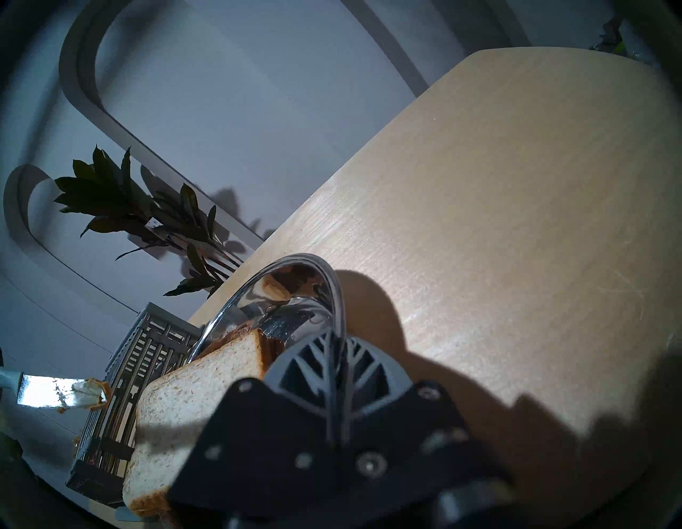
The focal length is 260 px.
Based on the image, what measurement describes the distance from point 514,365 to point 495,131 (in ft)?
0.545

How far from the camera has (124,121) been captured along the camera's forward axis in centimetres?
128.4

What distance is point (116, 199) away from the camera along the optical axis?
117.6cm

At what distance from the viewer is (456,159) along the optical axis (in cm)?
18.8

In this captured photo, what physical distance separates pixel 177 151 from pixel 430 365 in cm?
181.7

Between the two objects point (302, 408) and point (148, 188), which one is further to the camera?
point (148, 188)

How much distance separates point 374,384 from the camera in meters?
0.078

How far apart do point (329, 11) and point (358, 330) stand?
1.499 metres

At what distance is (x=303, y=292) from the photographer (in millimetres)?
176

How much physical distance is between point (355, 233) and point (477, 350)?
5.83 inches

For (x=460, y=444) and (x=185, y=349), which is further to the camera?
(x=185, y=349)

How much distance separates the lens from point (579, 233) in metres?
0.096

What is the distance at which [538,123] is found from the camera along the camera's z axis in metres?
0.146

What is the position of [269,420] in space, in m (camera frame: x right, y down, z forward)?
(-0.017, 0.040, 0.063)

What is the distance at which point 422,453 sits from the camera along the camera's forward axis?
0.178ft

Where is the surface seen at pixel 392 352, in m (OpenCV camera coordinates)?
(0.028, 0.045, 0.132)

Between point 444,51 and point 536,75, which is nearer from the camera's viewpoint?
point 536,75

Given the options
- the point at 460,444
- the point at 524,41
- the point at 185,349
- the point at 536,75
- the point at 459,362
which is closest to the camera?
the point at 460,444

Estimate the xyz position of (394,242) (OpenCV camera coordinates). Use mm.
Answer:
(41, -16, 183)

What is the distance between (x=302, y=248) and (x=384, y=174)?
0.391 ft

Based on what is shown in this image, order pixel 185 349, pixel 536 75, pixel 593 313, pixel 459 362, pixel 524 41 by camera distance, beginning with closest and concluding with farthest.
pixel 593 313 < pixel 459 362 < pixel 536 75 < pixel 185 349 < pixel 524 41

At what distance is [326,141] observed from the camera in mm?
1519

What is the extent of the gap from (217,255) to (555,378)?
1.741 m
